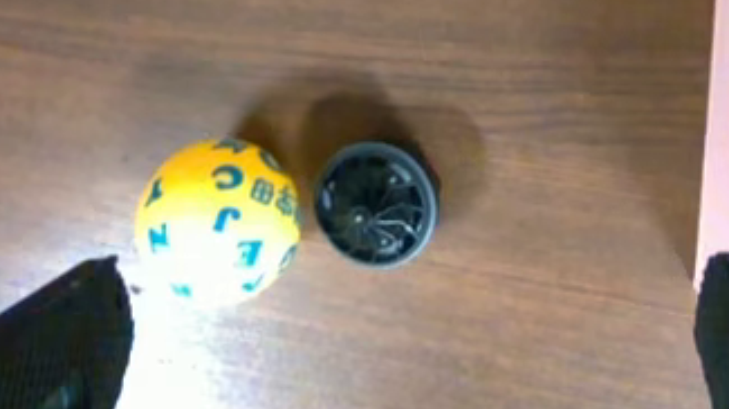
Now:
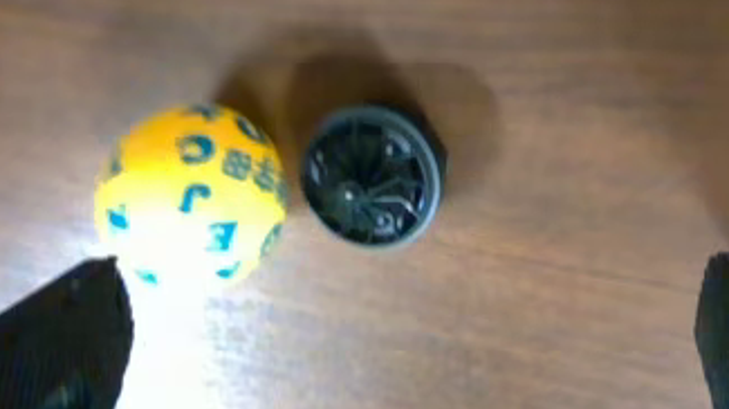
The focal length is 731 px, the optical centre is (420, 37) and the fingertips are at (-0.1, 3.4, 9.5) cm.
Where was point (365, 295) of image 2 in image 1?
[366, 310]
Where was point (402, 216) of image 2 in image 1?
[403, 237]
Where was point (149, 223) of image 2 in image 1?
[186, 240]
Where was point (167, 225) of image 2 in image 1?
[201, 243]
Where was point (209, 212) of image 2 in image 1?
[239, 231]
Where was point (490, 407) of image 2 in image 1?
out of view
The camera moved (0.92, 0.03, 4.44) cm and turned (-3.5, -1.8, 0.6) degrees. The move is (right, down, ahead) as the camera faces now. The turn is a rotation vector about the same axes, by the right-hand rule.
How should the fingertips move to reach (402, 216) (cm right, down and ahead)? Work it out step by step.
In image 1: (403, 237)
Lens distortion: small
Corrected for the turn = (403, 237) rotated by (3.5, 1.8, -0.6) degrees = (428, 190)
Shift in x = 428 − 402 = 26 px
Pixels from centre = 428 − 420 = 8 px
Depth = (focal length × move right − pixels from centre × move ahead) ÷ shift = (731 × 0.92 − 8 × 4.44) ÷ 26 = (672.52 − 35.52) ÷ 26 = 637 ÷ 26 = 24.5 cm
Right of the camera = (x − centre x) × depth ÷ focal length = (402 − 420) × 24.5 ÷ 731 = -0.6 cm
Down from the camera = (y − centre y) × depth ÷ focal length = (216 − 37) × 24.5 ÷ 731 = 6.0 cm
From the fingertips = (right, down, depth) − fingertips = (-0.6, 6.0, 24.5) − (-0.1, 3.4, 9.5) = (-0.5, 2.6, 15.0) cm
Between the fingers? no
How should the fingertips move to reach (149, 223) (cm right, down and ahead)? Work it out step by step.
In image 1: (186, 240)
Lens distortion: small
Corrected for the turn = (186, 240) rotated by (3.5, 1.8, -0.6) degrees = (216, 193)
Shift in x = 216 − 149 = 67 px
Pixels from centre = 216 − 420 = -204 px
Depth = (focal length × move right − pixels from centre × move ahead) ÷ shift = (731 × 0.92 − (-204) × 4.44) ÷ 67 = (672.52 − (-905.76)) ÷ 67 = 1578.28 ÷ 67 = 23.6 cm
Right of the camera = (x − centre x) × depth ÷ focal length = (149 − 420) × 23.6 ÷ 731 = -8.7 cm
Down from the camera = (y − centre y) × depth ÷ focal length = (223 − 37) × 23.6 ÷ 731 = 6.0 cm
From the fingertips = (right, down, depth) − fingertips = (-8.7, 6.0, 23.6) − (-0.1, 3.4, 9.5) = (-8.6, 2.6, 14.1) cm
Between the fingers? no
